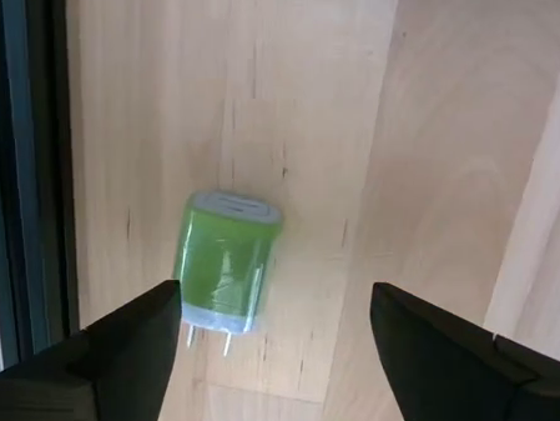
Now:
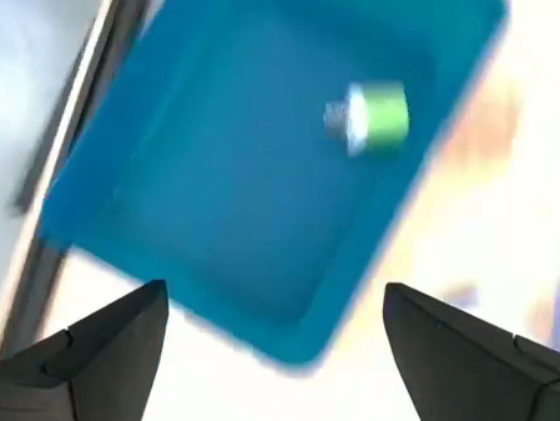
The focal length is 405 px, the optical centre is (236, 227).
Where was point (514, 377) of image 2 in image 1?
on the gripper
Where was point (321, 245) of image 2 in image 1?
out of view
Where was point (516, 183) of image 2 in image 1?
out of view
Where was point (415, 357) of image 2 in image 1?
on the gripper
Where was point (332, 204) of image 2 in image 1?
out of view
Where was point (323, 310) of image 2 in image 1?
out of view
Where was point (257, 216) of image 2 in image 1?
out of view
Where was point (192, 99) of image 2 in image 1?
out of view
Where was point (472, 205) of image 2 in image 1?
out of view
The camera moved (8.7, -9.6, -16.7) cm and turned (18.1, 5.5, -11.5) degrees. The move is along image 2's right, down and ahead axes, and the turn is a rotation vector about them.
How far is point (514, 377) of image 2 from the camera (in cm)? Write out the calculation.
In image 1: it moves with the camera, so can't triangulate
Depth by eye ≈ 6.2 cm
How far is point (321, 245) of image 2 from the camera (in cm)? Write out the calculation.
In image 1: out of view, so can't triangulate
Depth by eye ≈ 28.8 cm
